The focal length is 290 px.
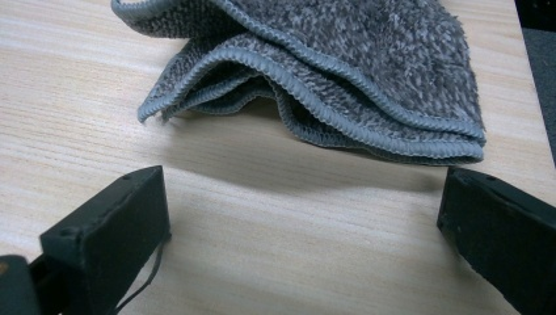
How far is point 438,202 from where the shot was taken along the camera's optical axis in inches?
3.92

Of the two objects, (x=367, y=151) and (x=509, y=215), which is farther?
(x=367, y=151)

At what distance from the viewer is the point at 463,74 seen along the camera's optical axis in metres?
0.102

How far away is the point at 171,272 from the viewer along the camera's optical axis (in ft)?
0.300

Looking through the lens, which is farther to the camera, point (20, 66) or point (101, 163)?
point (20, 66)

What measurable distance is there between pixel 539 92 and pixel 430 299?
117.4 cm

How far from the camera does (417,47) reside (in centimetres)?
10.8

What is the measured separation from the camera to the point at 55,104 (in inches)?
4.80

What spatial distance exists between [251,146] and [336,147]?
0.033 metres

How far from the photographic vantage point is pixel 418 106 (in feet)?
0.316

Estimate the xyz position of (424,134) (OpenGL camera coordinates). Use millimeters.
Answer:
(49, 8, -94)

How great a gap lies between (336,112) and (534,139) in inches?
3.40

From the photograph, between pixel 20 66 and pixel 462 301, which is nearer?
pixel 462 301

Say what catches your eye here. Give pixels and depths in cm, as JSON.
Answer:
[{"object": "folded grey cloth", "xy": [341, 72], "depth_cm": 8.7}]

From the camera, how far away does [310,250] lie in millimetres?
94

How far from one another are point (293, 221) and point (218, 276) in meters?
0.030

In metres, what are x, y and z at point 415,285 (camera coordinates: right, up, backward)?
(0.043, -0.040, -0.088)

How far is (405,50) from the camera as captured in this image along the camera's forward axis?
0.108 m
